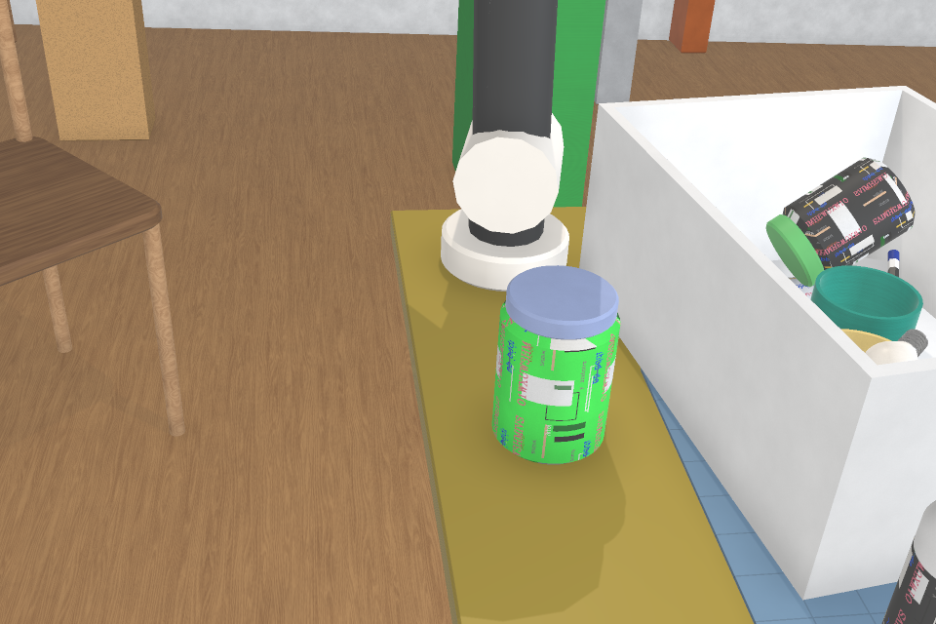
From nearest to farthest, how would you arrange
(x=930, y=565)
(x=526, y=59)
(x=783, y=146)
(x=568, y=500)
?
(x=930, y=565), (x=568, y=500), (x=526, y=59), (x=783, y=146)

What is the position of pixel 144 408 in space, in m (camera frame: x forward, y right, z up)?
(1.988, -0.613, -0.182)

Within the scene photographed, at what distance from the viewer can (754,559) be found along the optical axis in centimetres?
67.8

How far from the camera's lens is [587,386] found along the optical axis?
2.338 feet

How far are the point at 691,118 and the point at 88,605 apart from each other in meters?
1.190

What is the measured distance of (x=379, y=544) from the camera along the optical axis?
171.5 centimetres

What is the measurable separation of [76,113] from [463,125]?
3.666 ft

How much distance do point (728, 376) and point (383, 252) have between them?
1.877 meters

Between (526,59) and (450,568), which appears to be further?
(526,59)

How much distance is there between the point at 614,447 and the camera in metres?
0.772

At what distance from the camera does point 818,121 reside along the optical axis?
36.99 inches

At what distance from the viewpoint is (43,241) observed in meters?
1.581

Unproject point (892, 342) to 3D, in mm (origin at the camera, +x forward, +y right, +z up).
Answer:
(691, 280, -20)

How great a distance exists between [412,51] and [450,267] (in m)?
2.987

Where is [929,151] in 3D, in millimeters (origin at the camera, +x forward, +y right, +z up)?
(920, 405, 141)

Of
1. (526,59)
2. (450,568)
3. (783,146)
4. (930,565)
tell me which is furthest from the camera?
(783,146)

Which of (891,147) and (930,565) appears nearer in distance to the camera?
(930,565)

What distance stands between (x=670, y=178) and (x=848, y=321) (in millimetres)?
162

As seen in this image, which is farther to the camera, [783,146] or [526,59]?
[783,146]

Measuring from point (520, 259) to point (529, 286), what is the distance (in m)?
0.215

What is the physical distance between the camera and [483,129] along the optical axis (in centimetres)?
90.3

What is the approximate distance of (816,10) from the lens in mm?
4027

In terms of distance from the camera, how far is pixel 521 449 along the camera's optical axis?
745 mm
